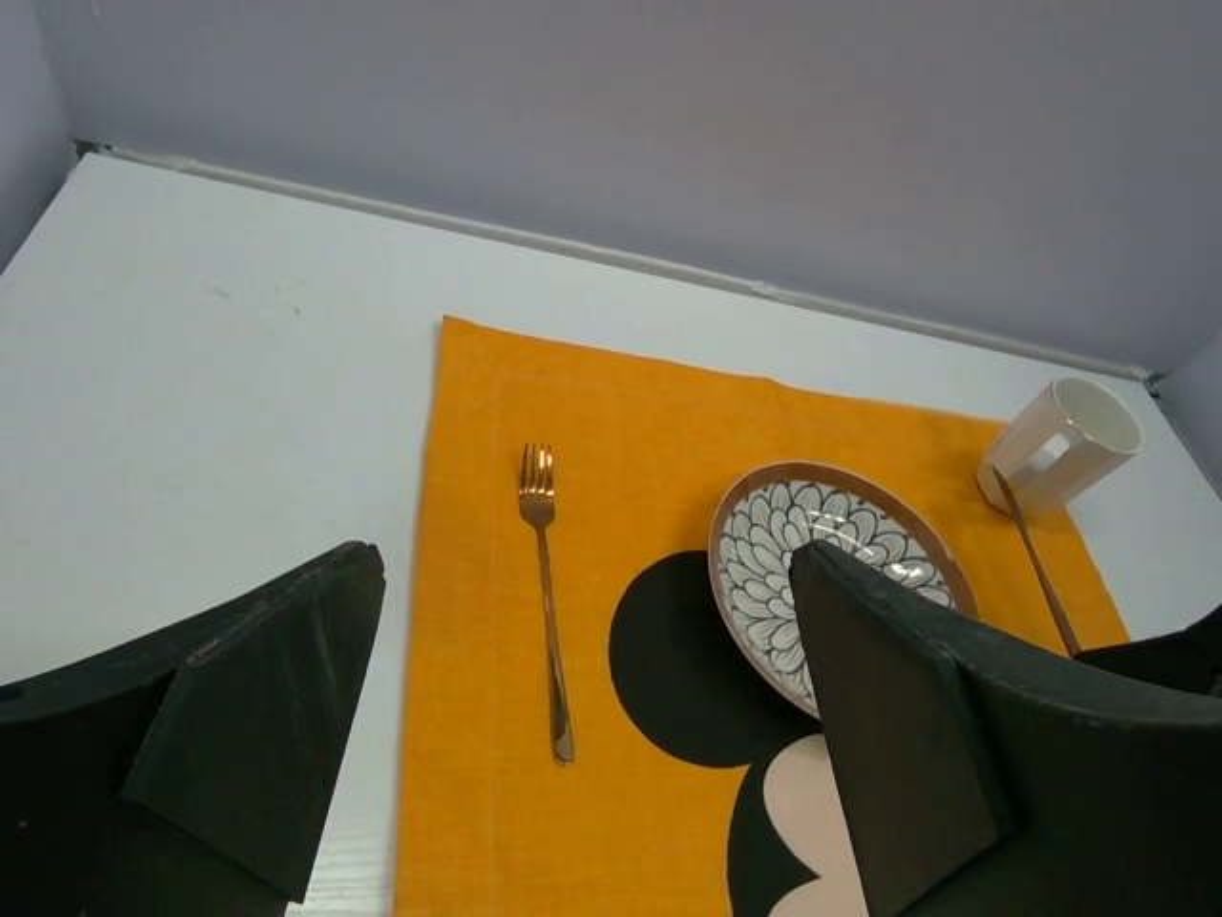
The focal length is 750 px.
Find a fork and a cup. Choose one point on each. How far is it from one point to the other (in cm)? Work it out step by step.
Fork: at (537, 486), depth: about 50.8 cm
Cup: at (1075, 434), depth: about 56.5 cm
Offset across the image: about 40.6 cm
Depth offset = 56.5 - 50.8 = 5.7 cm
Straight-line distance = sqrt(offset across the image^2 + depth offset^2) = sqrt(40.6^2 + 5.7^2) = 41.0 cm
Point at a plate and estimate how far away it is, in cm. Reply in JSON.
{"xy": [787, 505], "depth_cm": 55.3}
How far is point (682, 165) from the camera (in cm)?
66.0
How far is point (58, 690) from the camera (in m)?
0.08
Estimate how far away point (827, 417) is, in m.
0.65
